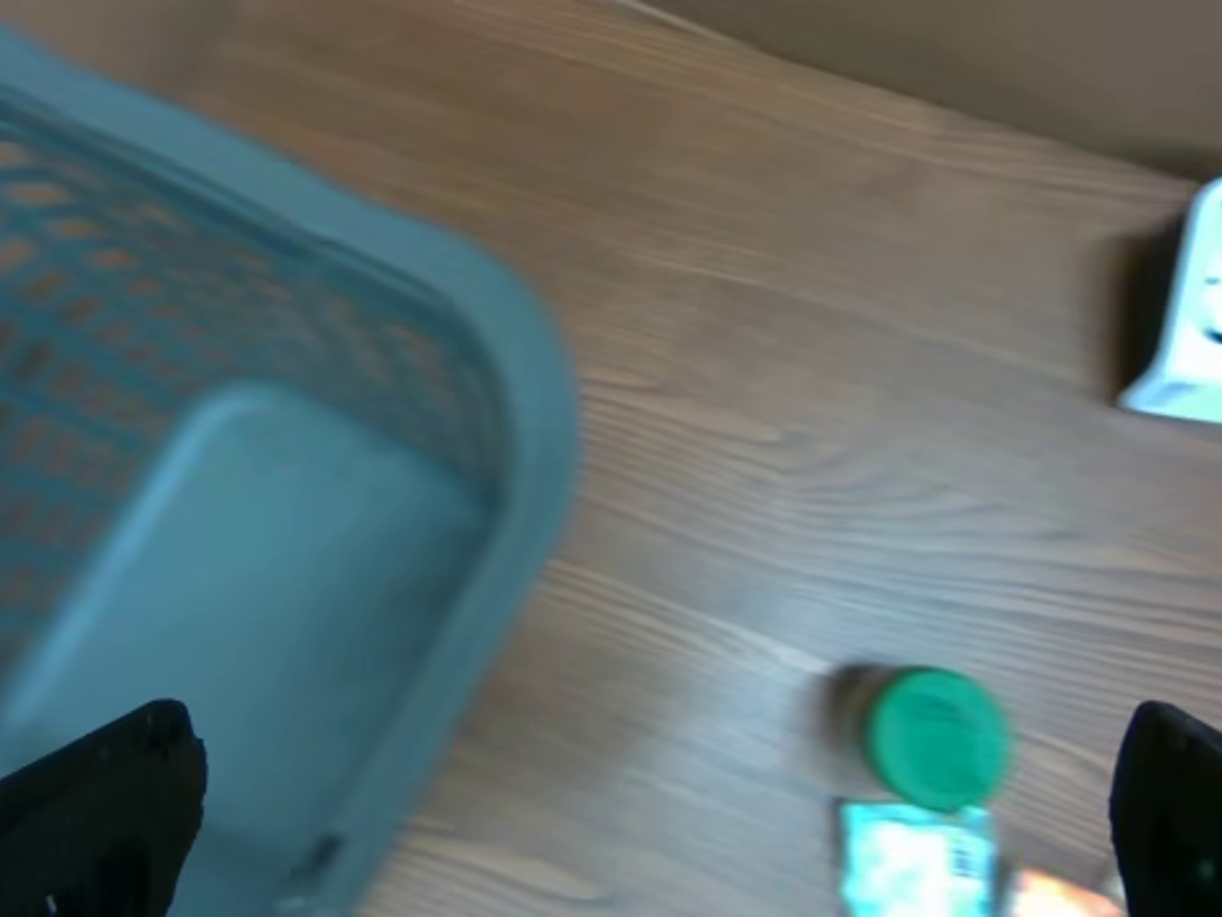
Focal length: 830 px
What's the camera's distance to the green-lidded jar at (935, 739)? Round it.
15 inches.

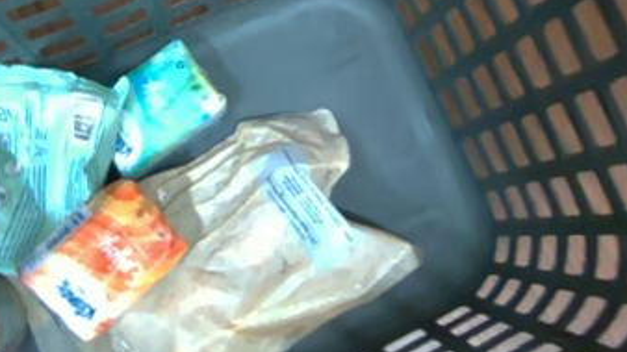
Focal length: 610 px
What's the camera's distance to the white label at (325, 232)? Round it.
13 inches.

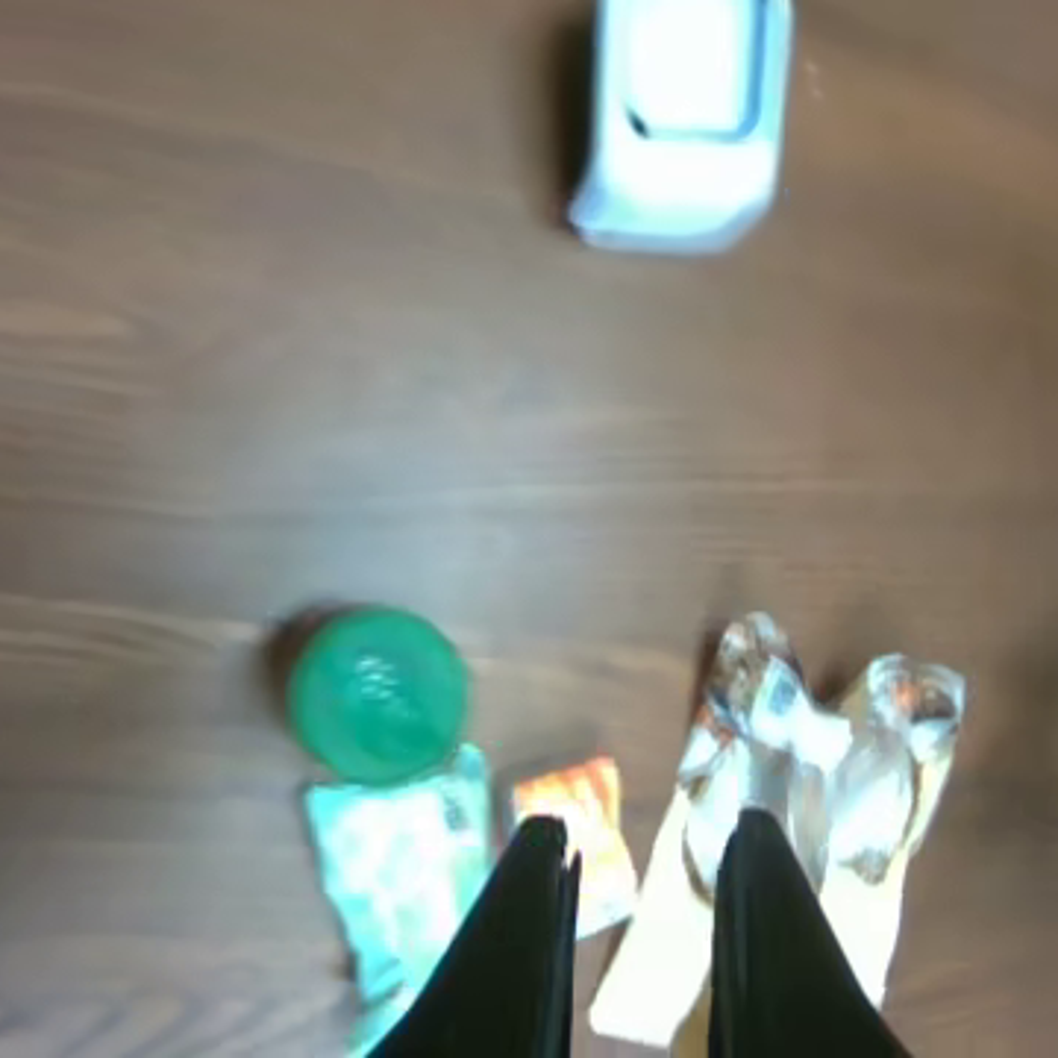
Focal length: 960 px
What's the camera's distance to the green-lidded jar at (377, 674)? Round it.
14 inches.

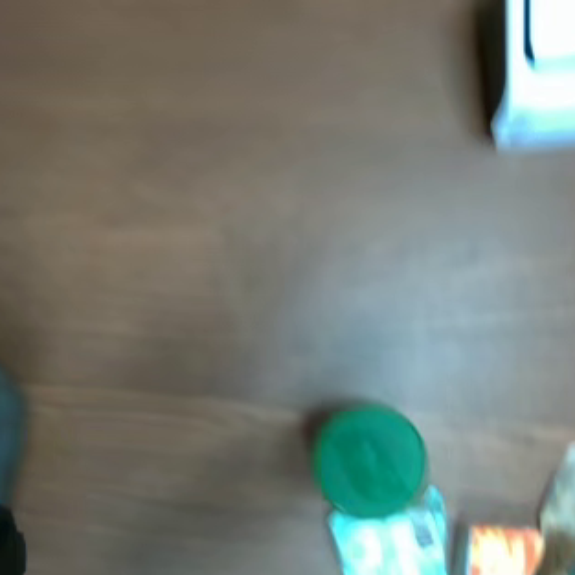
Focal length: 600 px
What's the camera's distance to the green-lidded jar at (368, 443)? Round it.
13 inches.

